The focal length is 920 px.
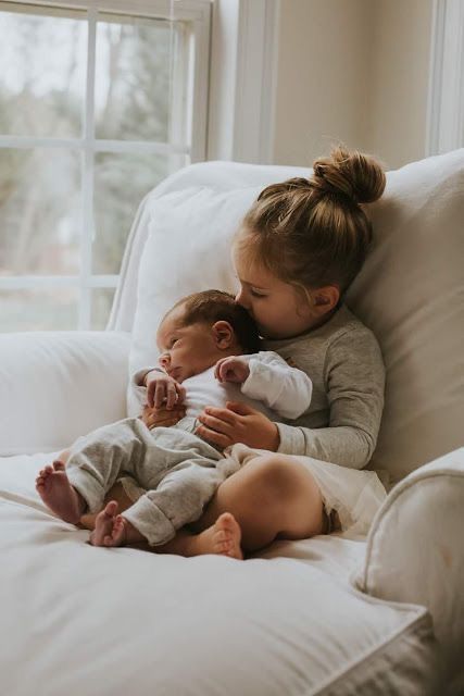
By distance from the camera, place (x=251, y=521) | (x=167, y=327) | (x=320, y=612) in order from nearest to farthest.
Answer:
(x=320, y=612)
(x=251, y=521)
(x=167, y=327)

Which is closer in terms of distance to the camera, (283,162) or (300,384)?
(300,384)

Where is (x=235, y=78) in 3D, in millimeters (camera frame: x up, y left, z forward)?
(720, -9, 2453)

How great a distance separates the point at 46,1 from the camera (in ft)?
7.97

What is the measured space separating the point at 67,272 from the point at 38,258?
93 millimetres

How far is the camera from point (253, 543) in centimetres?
120

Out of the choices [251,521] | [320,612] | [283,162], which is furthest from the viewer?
[283,162]

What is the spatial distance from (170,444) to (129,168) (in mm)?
1430

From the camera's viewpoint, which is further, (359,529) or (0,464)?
(0,464)

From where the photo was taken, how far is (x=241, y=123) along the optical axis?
2471mm

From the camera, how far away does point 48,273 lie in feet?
8.45

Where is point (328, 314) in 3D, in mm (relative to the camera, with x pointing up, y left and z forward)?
(54, -158, 1493)

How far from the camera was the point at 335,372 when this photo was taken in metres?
1.42

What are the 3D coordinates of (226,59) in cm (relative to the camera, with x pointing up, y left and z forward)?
(79, 1, 252)

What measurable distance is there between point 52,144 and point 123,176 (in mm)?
218

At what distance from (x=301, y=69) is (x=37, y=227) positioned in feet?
2.76

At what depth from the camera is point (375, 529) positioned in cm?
101

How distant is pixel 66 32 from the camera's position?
2.48 metres

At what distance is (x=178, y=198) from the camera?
1.85m

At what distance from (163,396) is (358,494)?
1.15 ft

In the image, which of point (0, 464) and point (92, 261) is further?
point (92, 261)

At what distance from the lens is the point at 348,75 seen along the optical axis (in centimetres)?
250

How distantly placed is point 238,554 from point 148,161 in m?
1.70
